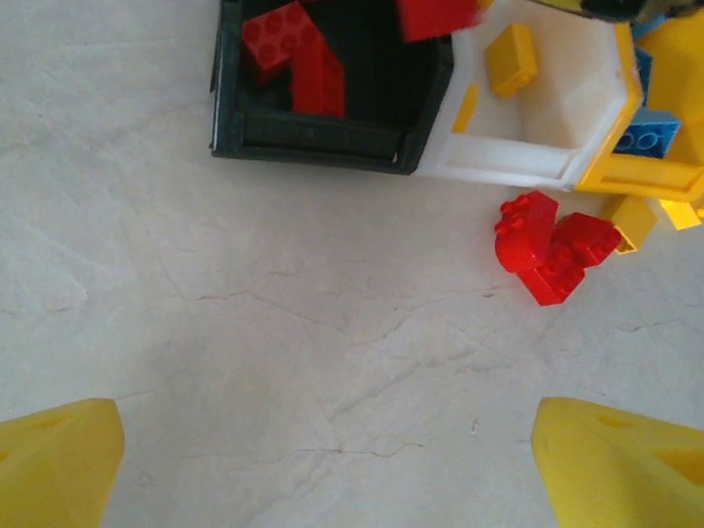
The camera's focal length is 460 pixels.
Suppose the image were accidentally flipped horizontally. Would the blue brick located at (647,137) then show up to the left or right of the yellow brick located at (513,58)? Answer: left
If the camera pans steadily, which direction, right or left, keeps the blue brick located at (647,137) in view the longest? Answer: right
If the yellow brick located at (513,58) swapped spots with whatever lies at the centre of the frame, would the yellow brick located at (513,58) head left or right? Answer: left
